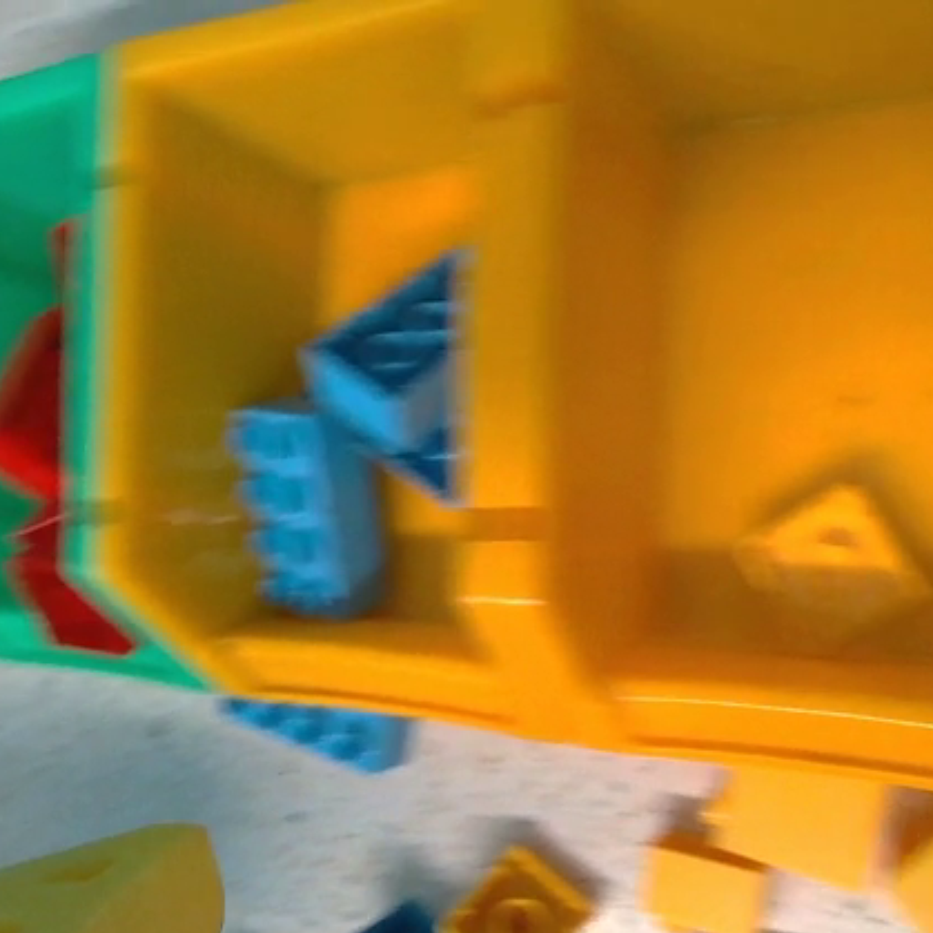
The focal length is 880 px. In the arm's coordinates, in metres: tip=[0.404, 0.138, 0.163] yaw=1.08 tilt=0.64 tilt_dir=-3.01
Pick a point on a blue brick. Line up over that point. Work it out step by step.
Blue brick: at (357, 740)
Where the gripper would land: (773, 719)
Offset right in the picture ≈ -0.132 m
Offset up in the picture ≈ -0.017 m
Picture right, in the arm's axes = (cos(yaw), sin(yaw)) = (cos(1.08), sin(1.08)) = (0.471, 0.882)
Picture up, in the arm's axes = (-sin(yaw), cos(yaw)) = (-0.882, 0.471)
Move = offset right · picture right + offset up · picture up = -0.132 · (0.471, 0.882) + (-0.017) · (-0.882, 0.471) = (-0.047, -0.124) m
Target = tip + move = (0.404, 0.138) + (-0.047, -0.124) = (0.357, 0.014) m
Distance to move = √((-0.047)² + (-0.124)²) = 0.133 m
Already lined up (within 0.02 m)? 0.133 ≥ 0.02, so no
